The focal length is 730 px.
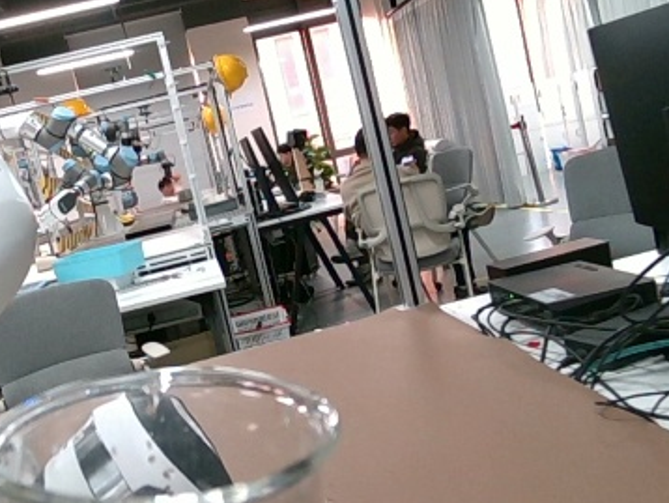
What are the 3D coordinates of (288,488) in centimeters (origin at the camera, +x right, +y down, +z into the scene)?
(-0.7, 3.3, 10.2)

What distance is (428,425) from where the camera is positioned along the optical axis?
36.74 inches

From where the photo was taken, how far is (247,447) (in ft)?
0.434

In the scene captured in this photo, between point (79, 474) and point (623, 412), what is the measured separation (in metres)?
0.843

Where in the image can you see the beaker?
[150, 487]

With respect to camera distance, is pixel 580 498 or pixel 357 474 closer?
pixel 580 498

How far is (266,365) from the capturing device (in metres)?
1.312

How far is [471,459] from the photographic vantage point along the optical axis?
0.824m

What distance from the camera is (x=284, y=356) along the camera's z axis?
1.355 meters

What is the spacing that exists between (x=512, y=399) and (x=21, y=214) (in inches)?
26.11

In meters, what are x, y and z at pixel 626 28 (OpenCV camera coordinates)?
(0.410, -0.315, 1.070)

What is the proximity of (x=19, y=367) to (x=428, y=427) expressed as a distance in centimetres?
169.2

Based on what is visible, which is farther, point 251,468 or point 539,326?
point 539,326

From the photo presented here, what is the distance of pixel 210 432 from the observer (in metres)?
0.135

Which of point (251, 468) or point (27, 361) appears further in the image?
point (27, 361)

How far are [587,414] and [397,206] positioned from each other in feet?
2.217

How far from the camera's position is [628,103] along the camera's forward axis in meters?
1.105

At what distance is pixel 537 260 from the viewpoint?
4.777ft
